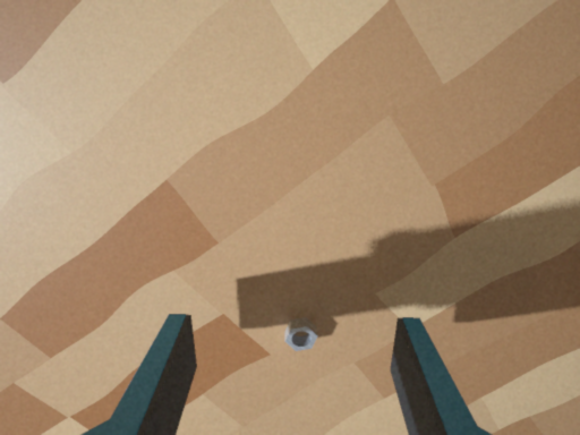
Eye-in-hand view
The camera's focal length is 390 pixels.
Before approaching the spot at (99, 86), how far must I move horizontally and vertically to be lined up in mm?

51 millimeters left, 73 millimeters up

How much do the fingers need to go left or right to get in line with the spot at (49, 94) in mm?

64 millimeters left

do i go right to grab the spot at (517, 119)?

yes

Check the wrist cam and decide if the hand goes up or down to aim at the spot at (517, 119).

up

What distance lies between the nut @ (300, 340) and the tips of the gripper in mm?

18 millimeters

